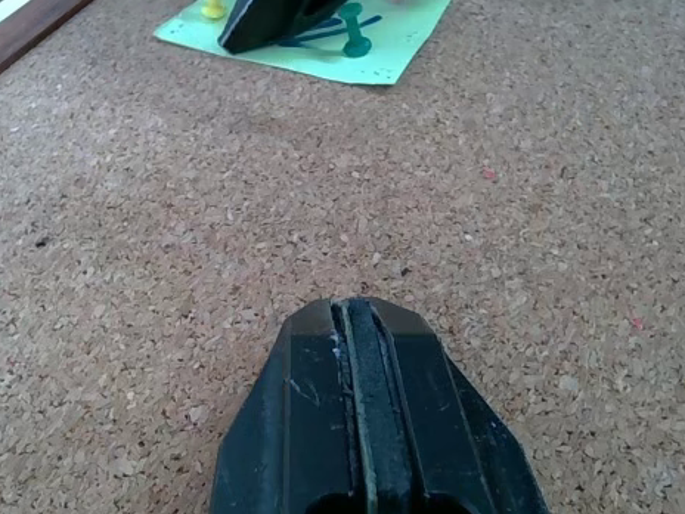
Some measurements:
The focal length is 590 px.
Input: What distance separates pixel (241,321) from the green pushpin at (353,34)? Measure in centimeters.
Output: 10.0
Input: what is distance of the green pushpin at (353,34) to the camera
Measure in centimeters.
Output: 17.1
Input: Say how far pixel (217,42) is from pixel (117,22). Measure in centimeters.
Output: 4.2
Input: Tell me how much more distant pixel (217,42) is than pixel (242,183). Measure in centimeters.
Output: 3.4
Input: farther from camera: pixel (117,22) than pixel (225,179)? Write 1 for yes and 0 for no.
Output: 1
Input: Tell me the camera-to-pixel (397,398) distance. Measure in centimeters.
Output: 7.0
